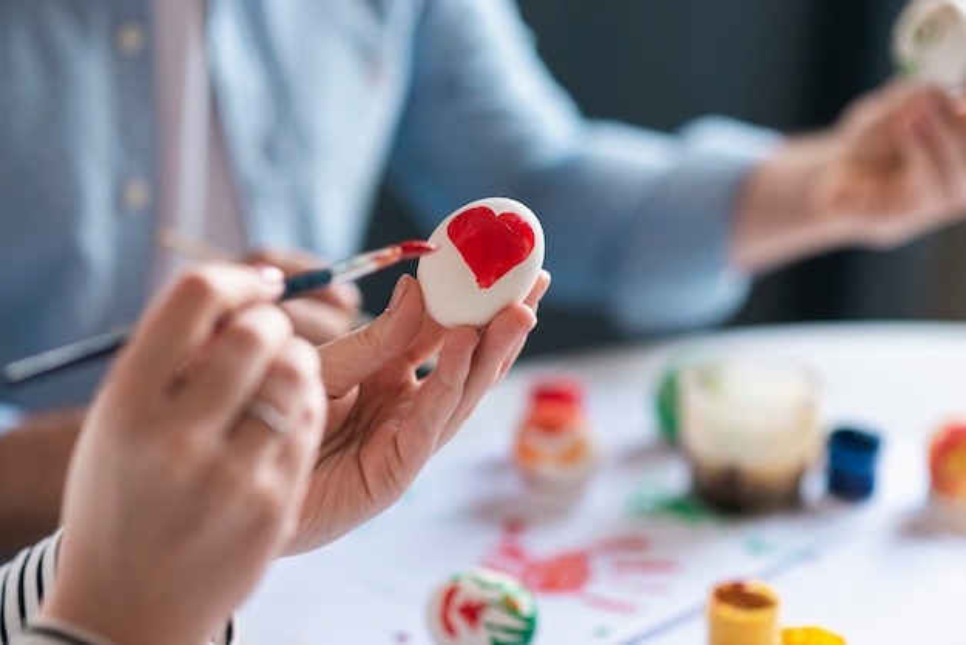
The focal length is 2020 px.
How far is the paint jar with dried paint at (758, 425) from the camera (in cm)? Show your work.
Edge pixels: (749, 361), (749, 511)
Physical size ≈ 7.4 cm
Size in pixels = 511 - 361 = 150 px
Distance = focal length * physical size / size in pixels = 2020 * 7.4 / 150 = 99.7 cm
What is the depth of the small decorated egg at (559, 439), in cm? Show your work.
Edge pixels: (553, 379), (554, 498)
Physical size ≈ 5.9 cm
Size in pixels = sqrt((554 - 553)^2 + (498 - 379)^2) = 119 px
Distance = focal length * physical size / size in pixels = 2020 * 5.9 / 119 = 100.2 cm
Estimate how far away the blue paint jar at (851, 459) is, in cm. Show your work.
Edge pixels: (853, 428), (853, 499)
Physical size ≈ 3.6 cm
Size in pixels = 499 - 428 = 71 px
Distance = focal length * physical size / size in pixels = 2020 * 3.6 / 71 = 102.4 cm
